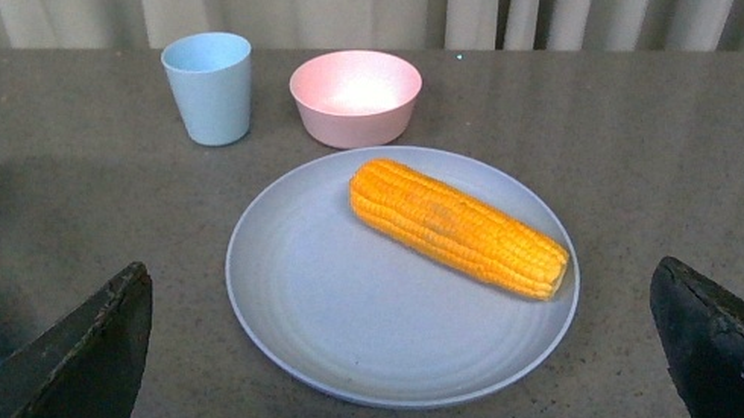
Along the gripper's pointing direction, the corn at (x=425, y=213) lies ahead of the fingertips by 0.25 m.
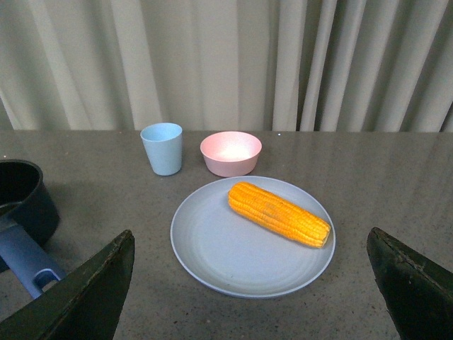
Along the gripper's pointing direction, the corn at (x=265, y=208) lies ahead of the fingertips by 0.24 m.
